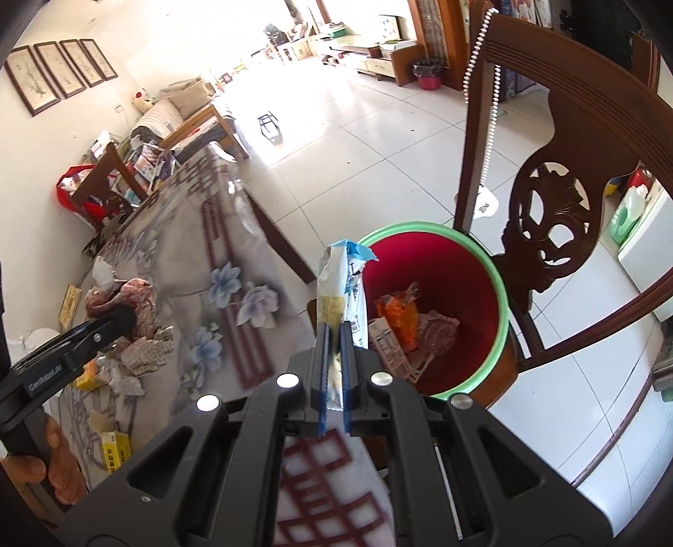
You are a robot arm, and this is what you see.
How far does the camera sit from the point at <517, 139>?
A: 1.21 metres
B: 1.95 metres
A
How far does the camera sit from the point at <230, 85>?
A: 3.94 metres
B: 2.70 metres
A
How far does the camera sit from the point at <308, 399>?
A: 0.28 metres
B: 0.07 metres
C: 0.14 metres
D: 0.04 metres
B
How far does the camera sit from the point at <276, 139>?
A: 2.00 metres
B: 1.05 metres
A
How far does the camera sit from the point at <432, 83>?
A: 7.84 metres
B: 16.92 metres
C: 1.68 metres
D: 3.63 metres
C
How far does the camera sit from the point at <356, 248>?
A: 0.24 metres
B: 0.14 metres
B
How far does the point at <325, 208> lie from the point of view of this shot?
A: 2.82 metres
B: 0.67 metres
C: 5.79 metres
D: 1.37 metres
D
